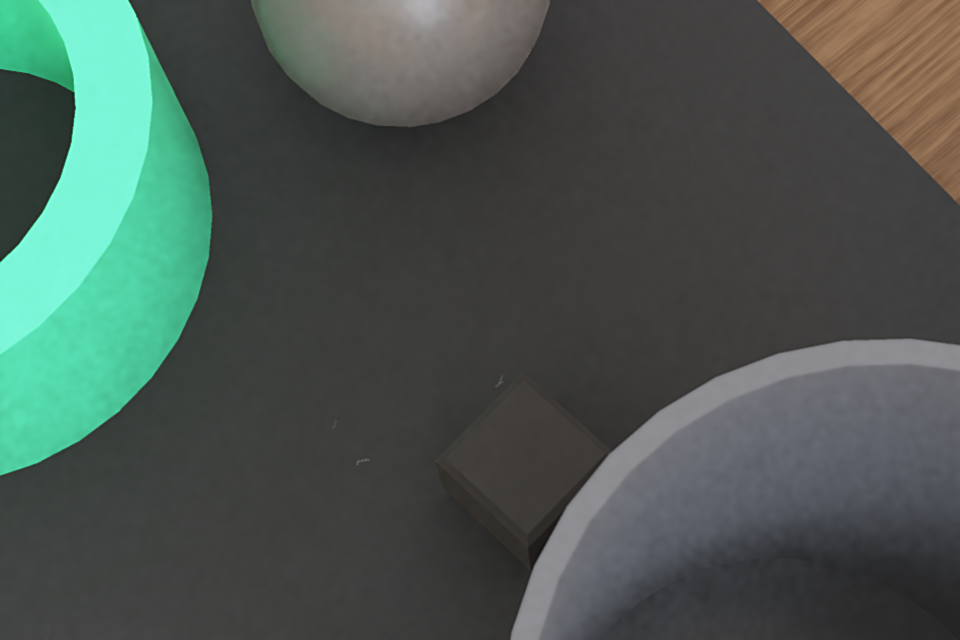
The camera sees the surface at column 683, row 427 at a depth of 18 cm.
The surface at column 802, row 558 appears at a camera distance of 28 cm.
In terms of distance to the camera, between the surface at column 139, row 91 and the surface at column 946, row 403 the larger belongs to the surface at column 139, row 91.
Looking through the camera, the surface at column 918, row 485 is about 22 cm away.
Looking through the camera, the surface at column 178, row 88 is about 33 cm away.
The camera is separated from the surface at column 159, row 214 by 28 cm.
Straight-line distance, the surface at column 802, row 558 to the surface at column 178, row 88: 16 cm.
